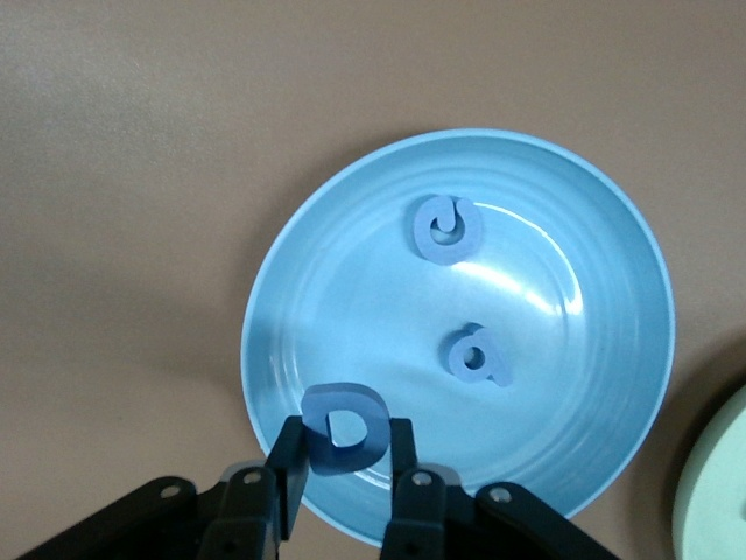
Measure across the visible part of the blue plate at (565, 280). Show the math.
Actual size ≈ 19.1 cm
Opposite edges: (264, 264), (673, 352)
Size in the image = √((673 - 264)² + (352 - 264)²) = 418 px
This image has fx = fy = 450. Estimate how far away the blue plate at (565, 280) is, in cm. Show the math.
Depth = focal length · actual size / size in the image = 450 · 19.1 / 418 = 20.6 cm
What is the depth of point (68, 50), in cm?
18.6
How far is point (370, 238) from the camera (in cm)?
20.7
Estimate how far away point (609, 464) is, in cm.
22.0
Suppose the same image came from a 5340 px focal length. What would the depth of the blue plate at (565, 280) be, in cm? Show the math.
Depth = focal length · actual size / size in the image = 5340 · 19.1 / 418 = 244.0 cm
